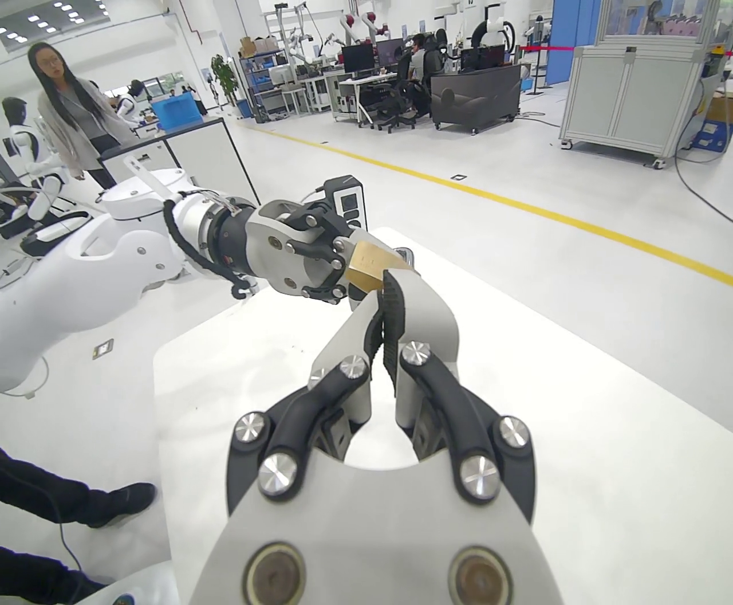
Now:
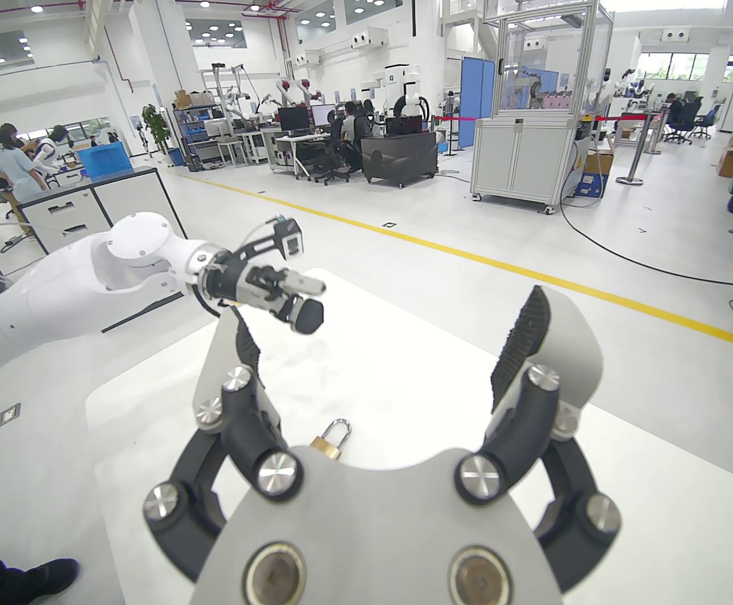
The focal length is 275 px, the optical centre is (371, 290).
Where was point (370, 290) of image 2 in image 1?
[434, 250]
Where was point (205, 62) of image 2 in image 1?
[269, 6]
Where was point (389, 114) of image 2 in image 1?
[466, 45]
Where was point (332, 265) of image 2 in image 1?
[393, 222]
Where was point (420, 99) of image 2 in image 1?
[505, 25]
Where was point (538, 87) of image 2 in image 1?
[657, 8]
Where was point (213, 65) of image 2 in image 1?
[276, 6]
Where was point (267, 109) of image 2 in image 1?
[330, 50]
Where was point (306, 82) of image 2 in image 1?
[371, 16]
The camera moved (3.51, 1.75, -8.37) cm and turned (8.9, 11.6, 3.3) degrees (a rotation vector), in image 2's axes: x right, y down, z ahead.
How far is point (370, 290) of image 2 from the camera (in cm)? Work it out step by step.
In image 1: (434, 250)
Lens distortion: small
With the camera's turn undone = (434, 250) rotated by (-8.9, -11.6, -3.3) degrees = (376, 292)
Parallax in x = 376 - 370 = 6 px, too small to triangulate
Depth by eye ≈ 196.1 cm
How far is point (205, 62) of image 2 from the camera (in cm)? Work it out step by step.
In image 1: (269, 6)
Lens distortion: too large to triangulate
Depth by eye ≈ 573.8 cm
